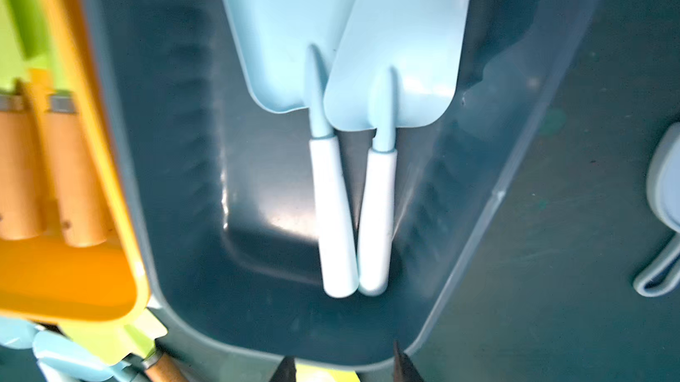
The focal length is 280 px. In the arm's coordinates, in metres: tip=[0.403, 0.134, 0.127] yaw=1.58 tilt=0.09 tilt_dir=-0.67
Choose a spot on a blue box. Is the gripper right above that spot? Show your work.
Blue box: at (450, 190)
Going straight down, the gripper lands at: (357, 214)
Gap right in the image ≈ 0.050 m
Gap up in the image ≈ 0.025 m
Image right, in the arm's axes = (cos(yaw), sin(yaw)) = (cos(1.58), sin(1.58)) = (-0.009, 1.000)
Image up, in the arm's axes = (-sin(yaw), cos(yaw)) = (-1.000, -0.009)
Move = gap right · image right + gap up · image up = 0.050 · (-0.009, 1.000) + 0.025 · (-1.000, -0.009) = (-0.025, 0.050) m
Goal = tip + move = (0.403, 0.134) + (-0.025, 0.050) = (0.378, 0.184) m
Length of the move = √((-0.025)² + 0.050²) = 0.056 m
Lined up (within 0.02 m)? 0.056 ≥ 0.02, so no
